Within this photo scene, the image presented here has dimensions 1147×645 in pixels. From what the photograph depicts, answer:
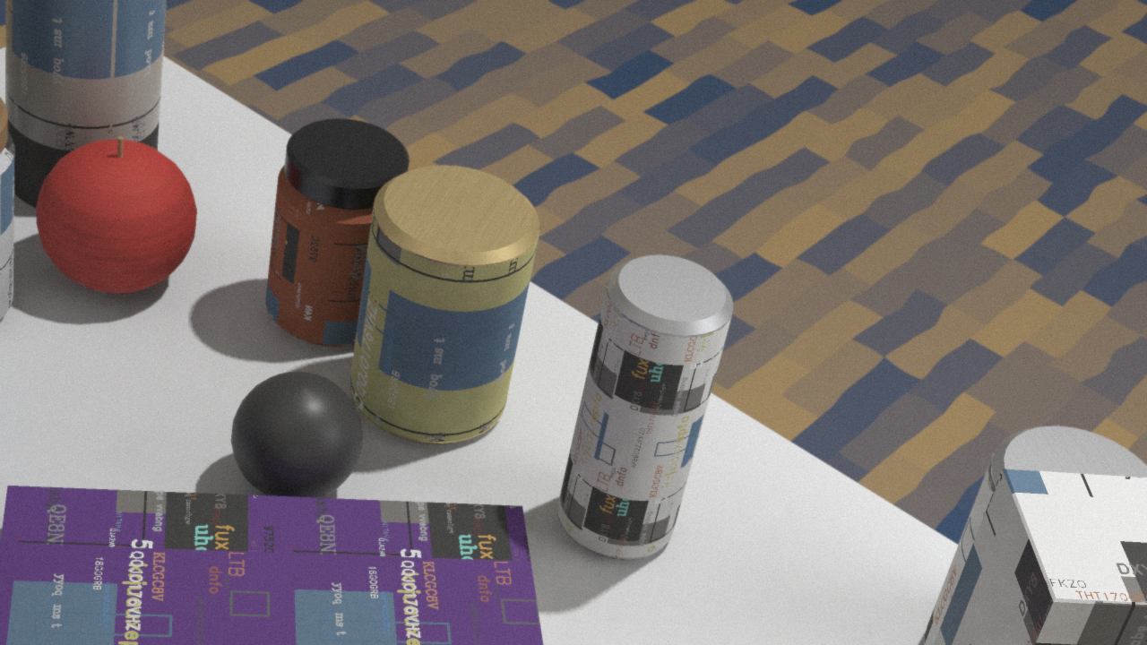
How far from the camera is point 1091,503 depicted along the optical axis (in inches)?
26.49

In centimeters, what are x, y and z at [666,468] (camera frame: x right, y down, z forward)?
(3.9, 6.2, 89.0)

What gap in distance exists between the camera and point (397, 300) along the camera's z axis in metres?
0.917

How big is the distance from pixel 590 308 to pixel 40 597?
1484 mm

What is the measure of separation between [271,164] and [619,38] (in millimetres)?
1680

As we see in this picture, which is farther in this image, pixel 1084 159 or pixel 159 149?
pixel 1084 159

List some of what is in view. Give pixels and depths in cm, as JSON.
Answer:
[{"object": "ball", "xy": [297, 435], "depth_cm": 88.1}, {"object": "jar", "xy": [327, 226], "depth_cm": 95.8}]

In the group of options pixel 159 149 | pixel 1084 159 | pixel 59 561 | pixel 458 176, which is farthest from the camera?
pixel 1084 159

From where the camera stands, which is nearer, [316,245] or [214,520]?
[214,520]

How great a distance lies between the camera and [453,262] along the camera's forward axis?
2.942 ft

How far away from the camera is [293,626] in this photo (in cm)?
82.6

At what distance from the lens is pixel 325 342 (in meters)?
0.998

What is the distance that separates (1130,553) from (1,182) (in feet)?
1.716

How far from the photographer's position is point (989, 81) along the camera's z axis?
9.311 ft

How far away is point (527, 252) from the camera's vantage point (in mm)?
915

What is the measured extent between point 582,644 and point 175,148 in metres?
0.394

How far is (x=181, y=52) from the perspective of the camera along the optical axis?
2550 millimetres

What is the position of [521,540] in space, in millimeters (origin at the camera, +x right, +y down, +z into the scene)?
(-22, 92, 887)
